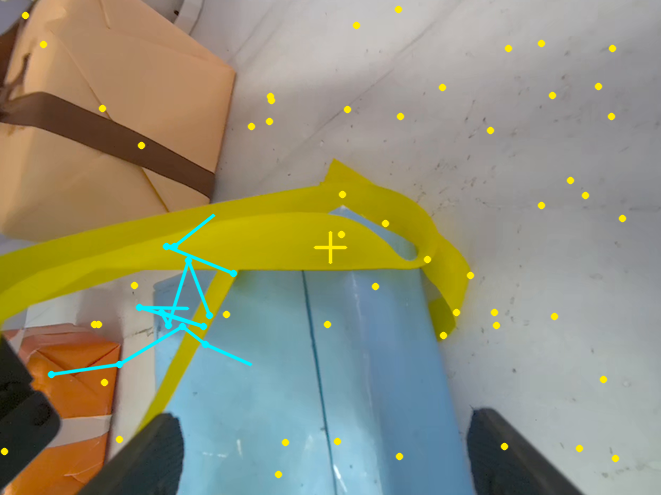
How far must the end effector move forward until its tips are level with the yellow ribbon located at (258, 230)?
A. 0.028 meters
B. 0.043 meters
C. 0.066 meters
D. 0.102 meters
B.
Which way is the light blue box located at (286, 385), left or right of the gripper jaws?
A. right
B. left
B.
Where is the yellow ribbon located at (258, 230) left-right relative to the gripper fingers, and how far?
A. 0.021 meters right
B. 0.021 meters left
B.
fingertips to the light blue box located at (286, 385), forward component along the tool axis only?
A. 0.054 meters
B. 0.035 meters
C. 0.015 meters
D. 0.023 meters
B.
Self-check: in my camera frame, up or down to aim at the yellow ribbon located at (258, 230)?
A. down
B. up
B.
